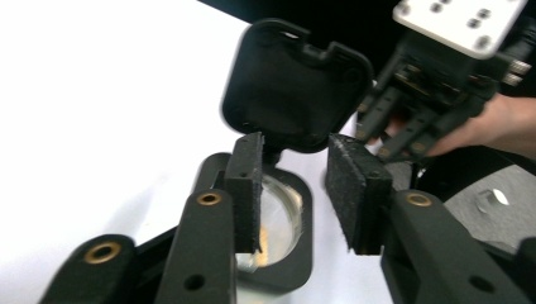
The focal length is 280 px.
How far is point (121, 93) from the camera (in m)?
0.273
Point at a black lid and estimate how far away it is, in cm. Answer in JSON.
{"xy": [298, 85], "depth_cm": 14.8}
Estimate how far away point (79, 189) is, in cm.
20.8
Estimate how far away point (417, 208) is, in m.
0.068
